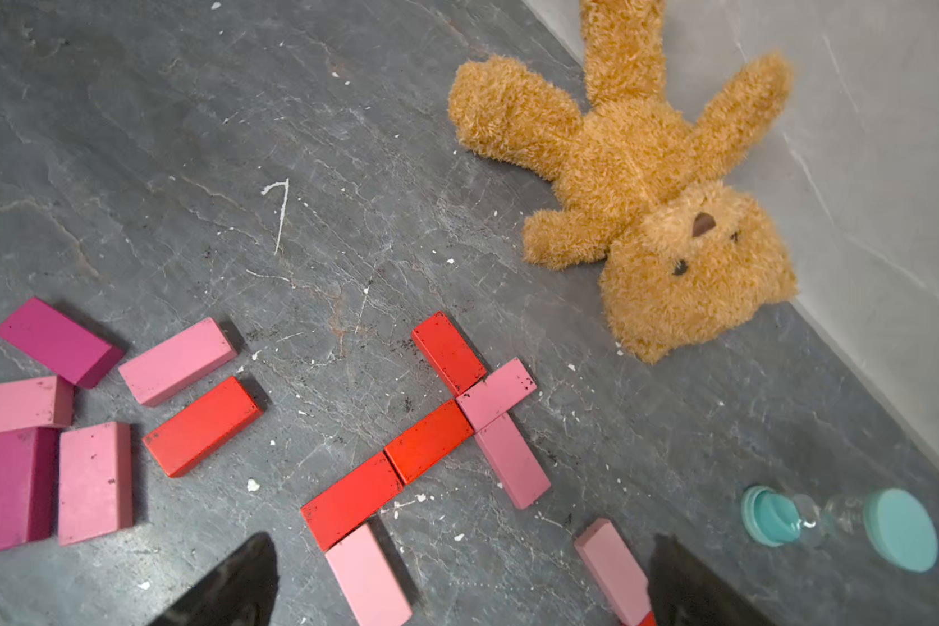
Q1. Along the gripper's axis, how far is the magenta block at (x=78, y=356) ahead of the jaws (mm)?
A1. 145 millimetres

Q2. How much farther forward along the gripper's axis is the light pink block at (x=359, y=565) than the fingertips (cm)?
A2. 9.0 centimetres

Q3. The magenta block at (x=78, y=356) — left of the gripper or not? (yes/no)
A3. yes

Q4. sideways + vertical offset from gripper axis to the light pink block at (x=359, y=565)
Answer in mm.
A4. left 70 millimetres, down 138 millimetres

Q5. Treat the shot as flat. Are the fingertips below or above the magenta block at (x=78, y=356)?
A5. below

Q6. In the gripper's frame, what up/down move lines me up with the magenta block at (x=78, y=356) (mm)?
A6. down 29 millimetres

